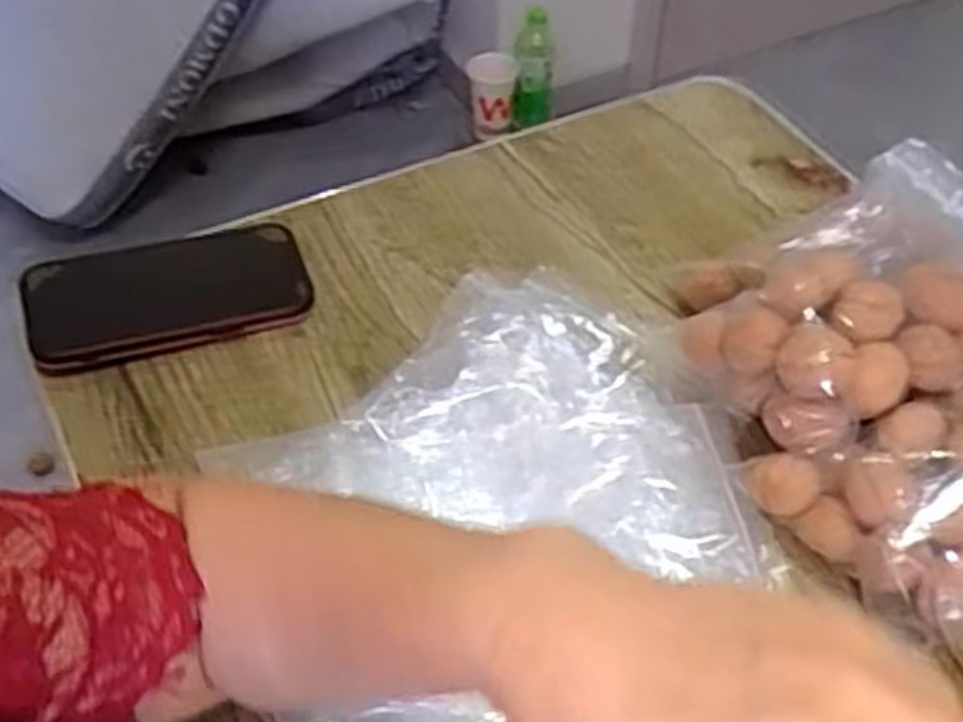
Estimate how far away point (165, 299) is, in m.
0.62
